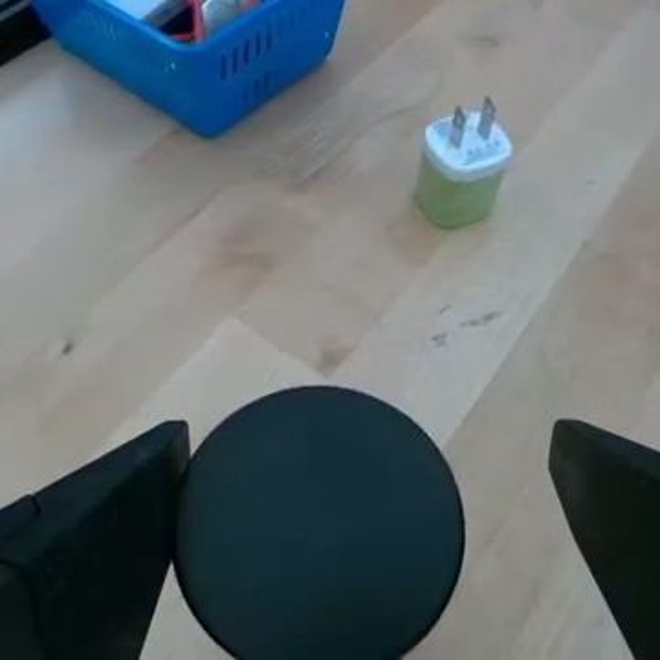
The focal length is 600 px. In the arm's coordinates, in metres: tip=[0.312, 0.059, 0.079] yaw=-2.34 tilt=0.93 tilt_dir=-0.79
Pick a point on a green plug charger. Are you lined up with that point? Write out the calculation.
Green plug charger: pixel (462, 169)
Going straight down, the gripper lands at: (367, 440)
Error right in the image: about 0.048 m
Error up in the image: about 0.131 m
Image right, in the arm's axes = (cos(yaw), sin(yaw)) = (cos(-2.34), sin(-2.34)) = (-0.696, -0.718)
Image up, in the arm's axes = (-sin(yaw), cos(yaw)) = (0.718, -0.696)
Move = error right * image right + error up * image up = 0.048 * (-0.696, -0.718) + 0.131 * (0.718, -0.696) = (0.061, -0.126) m
Goal = tip + move = (0.312, 0.059) + (0.061, -0.126) = (0.373, -0.067) m
Distance to move = sqrt(0.061^2 + (-0.126)^2) = 0.140 m
Lined up (within 0.02 m)? 0.140 >= 0.02, so no
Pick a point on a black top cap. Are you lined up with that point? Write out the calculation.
Black top cap: pixel (318, 523)
Going straight down, the gripper lands at: (367, 440)
Error right in the image: about -0.010 m
Error up in the image: about -0.019 m
Image right, in the arm's axes = (cos(yaw), sin(yaw)) = (cos(-2.34), sin(-2.34)) = (-0.696, -0.718)
Image up, in the arm's axes = (-sin(yaw), cos(yaw)) = (0.718, -0.696)
Move = error right * image right + error up * image up = -0.010 * (-0.696, -0.718) + (-0.019) * (0.718, -0.696) = (-0.007, 0.020) m
Goal = tip + move = (0.312, 0.059) + (-0.007, 0.020) = (0.305, 0.079) m
Distance to move = sqrt((-0.007)^2 + 0.020^2) = 0.021 m
Lined up (within 0.02 m)? 0.021 >= 0.02, so no
